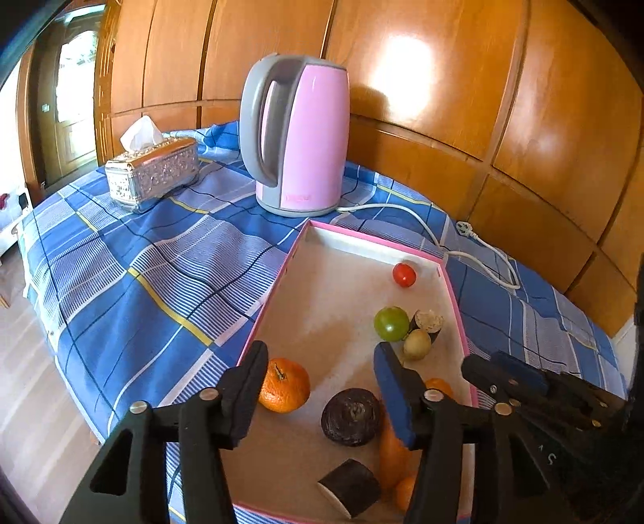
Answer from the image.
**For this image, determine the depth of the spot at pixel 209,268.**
0.250 m

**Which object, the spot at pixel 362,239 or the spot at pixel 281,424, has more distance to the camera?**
the spot at pixel 362,239

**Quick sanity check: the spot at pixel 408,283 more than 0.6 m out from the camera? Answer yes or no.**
no

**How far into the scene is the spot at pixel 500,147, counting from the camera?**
0.339 m

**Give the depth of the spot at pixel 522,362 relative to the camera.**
0.127 m

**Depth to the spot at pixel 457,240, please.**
0.428 m

